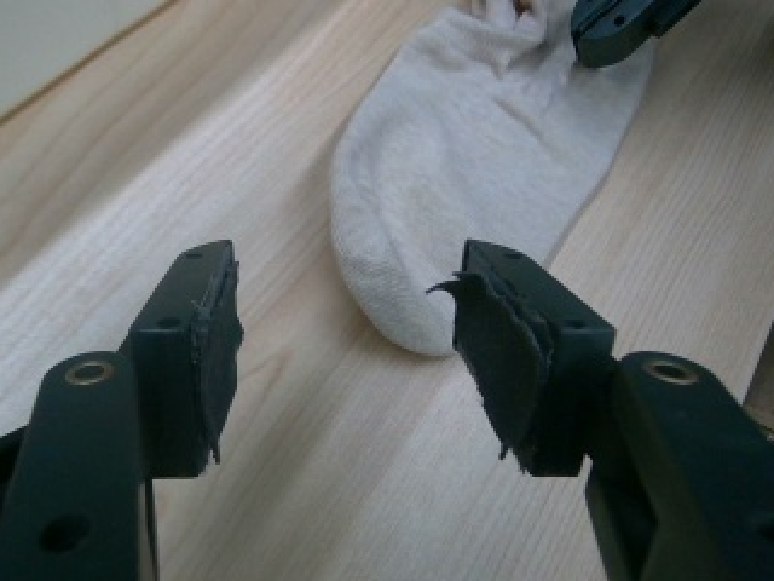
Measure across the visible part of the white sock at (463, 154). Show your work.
Physical size ≈ 8.4 cm
Edge pixels: (372, 92), (568, 226)
Apparent size = √((568 − 372)² + (226 − 92)²) = 237 px
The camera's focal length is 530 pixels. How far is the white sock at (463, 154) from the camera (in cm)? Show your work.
Depth = focal length × physical size ÷ apparent size = 530 × 8.4 ÷ 237 = 18.8 cm
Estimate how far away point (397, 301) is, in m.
0.14
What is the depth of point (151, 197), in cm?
16.4
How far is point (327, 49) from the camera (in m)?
0.20
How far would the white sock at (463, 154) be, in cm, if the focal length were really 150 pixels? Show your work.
Depth = focal length × physical size ÷ apparent size = 150 × 8.4 ÷ 237 = 5.3 cm
